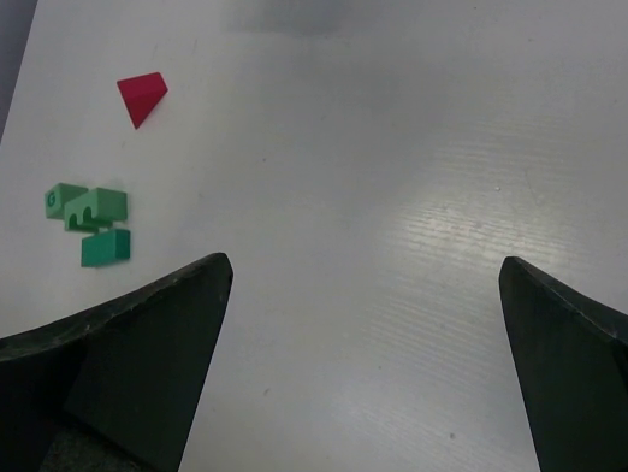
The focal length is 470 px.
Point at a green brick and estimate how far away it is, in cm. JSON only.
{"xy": [107, 248], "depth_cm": 45.2}
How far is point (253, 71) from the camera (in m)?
0.408
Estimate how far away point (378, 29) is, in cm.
34.9
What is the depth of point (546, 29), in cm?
28.5
